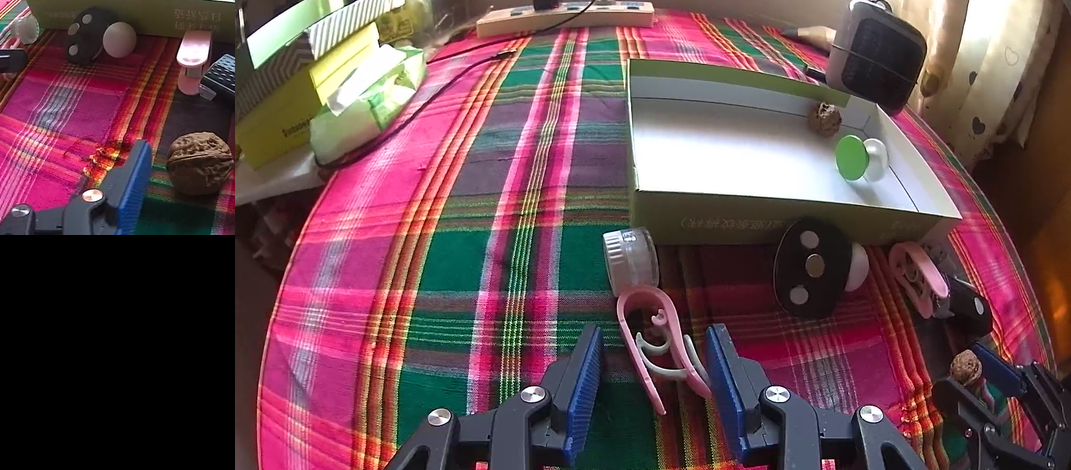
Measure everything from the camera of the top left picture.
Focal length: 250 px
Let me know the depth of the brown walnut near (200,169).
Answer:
about 9.9 cm
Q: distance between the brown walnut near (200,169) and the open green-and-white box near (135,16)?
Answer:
about 12.6 cm
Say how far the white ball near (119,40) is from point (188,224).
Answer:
about 12.5 cm
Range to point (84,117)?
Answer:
about 16.0 cm
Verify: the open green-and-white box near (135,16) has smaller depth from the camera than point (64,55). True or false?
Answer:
true
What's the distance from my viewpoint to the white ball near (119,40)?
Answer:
about 17.1 cm
